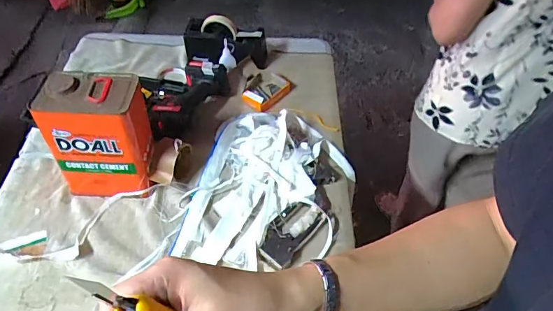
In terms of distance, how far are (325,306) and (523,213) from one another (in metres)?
0.176

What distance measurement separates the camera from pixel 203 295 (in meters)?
0.280

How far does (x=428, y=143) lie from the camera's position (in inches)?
46.31

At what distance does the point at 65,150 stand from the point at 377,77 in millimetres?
1956

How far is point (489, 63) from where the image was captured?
918mm

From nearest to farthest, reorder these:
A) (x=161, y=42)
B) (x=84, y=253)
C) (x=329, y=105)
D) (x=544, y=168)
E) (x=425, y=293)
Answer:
(x=544, y=168) < (x=425, y=293) < (x=84, y=253) < (x=329, y=105) < (x=161, y=42)

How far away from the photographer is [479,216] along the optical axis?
15.53 inches

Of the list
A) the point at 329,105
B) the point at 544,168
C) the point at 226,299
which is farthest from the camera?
the point at 329,105

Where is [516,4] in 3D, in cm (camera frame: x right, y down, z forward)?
(45.9, -29.0, 83.4)

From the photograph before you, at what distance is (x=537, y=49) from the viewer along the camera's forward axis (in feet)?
2.888

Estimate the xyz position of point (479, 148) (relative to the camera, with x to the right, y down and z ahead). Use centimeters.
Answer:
(48.1, -1.7, 103.9)

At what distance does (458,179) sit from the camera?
1.318 m

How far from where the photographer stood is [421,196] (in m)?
1.388

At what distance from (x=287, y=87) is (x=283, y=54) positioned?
152 mm

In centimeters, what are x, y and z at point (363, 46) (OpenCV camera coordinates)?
(51.8, -65.4, 258.2)

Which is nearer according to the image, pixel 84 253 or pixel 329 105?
pixel 84 253

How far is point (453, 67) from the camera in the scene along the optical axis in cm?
97.7

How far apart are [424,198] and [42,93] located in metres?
1.133

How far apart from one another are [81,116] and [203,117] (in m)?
0.334

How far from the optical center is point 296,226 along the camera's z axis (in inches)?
30.89

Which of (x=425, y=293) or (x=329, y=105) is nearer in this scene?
(x=425, y=293)

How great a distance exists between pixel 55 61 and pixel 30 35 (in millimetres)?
201

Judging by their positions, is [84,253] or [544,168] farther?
[84,253]
